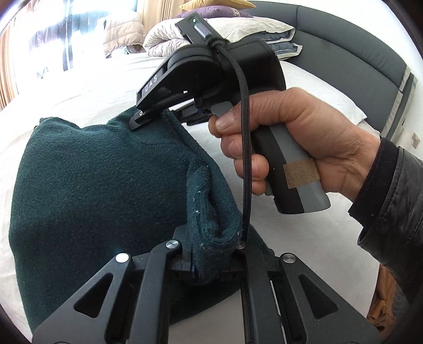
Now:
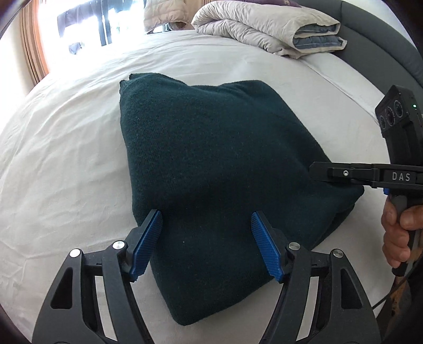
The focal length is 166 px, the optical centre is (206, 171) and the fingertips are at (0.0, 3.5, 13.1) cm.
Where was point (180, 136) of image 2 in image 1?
[34, 181]
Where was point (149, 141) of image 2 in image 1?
[17, 186]
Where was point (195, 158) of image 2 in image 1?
[35, 202]
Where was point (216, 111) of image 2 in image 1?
[72, 152]
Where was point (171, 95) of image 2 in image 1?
[47, 140]
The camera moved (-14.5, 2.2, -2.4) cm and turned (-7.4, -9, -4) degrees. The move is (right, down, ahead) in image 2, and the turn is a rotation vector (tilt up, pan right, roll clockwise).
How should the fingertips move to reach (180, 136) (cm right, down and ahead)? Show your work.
Same point in image 1: (34, 181)
Lens distortion: too large to triangulate
Depth by eye ≈ 15.7 cm
Right of the camera ≈ -2.6 cm
Down from the camera ≈ -3.4 cm
From the fingertips = (right, down, depth) - fingertips = (-2.6, -3.4, 15.7) - (0.0, 3.5, 13.1) = (-2.6, -6.9, 2.6) cm
If I closed now, would that point be between the fingertips? no
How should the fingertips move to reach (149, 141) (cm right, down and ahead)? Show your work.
Same point in image 1: (17, 186)
Lens distortion: too large to triangulate
Depth by eye ≈ 15.1 cm
Right of the camera ≈ -5.5 cm
Down from the camera ≈ -2.8 cm
From the fingertips = (right, down, depth) - fingertips = (-5.5, -2.8, 15.1) - (0.0, 3.5, 13.1) = (-5.5, -6.3, 2.0) cm
If I closed now, would that point be between the fingertips? no
